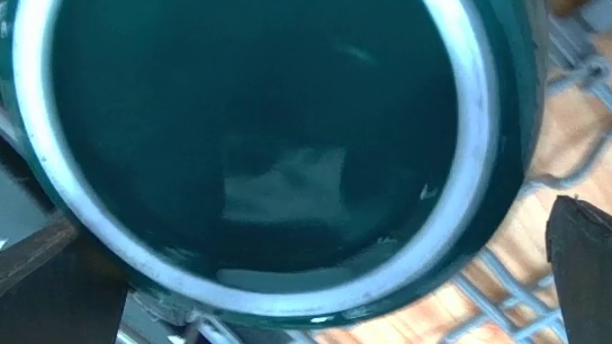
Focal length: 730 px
Can you tell how far the surface at (504, 271) is from the camera (centimeters)? Leave out the unit.
=> 22.1
What depth does the camera see the surface at (198, 168) at (centimeters)? Leave out the unit.
=> 11.4
distance camera the surface at (543, 254)
I need it in centimeters. Leave out the unit.
=> 21.7
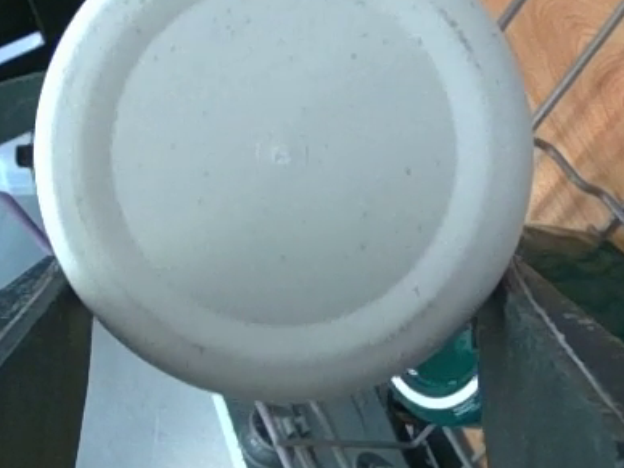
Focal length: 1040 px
Can you tell how far the surface at (275, 303) is from the camera (centimeters)? Leave out the unit.
=> 12.5
What depth does the camera see the surface at (132, 290) at (centimeters)? Leave out the unit.
=> 12.3
distance camera the surface at (346, 232)
I need it in centimeters. Leave out the unit.
=> 12.4
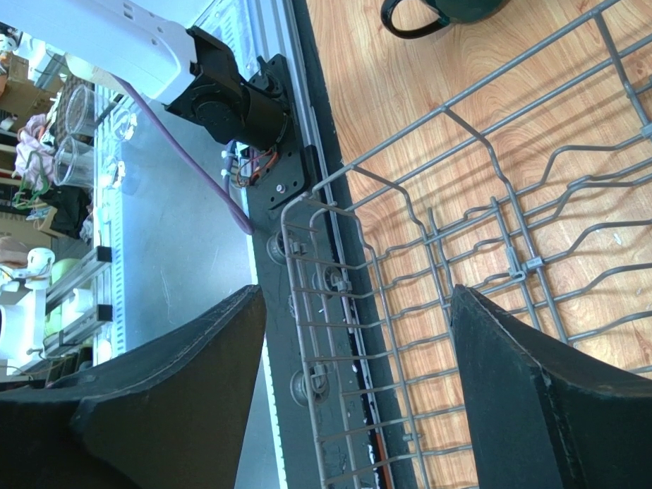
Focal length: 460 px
Can you tell how far the surface at (620, 185) is from the camera (centimeters)? Leave out the unit.
=> 29.9
What depth does the camera see the surface at (533, 38) at (centimeters)? Leave out the unit.
=> 36.2
distance camera the surface at (192, 303)
I need it in centimeters. Leave out the unit.
=> 65.1
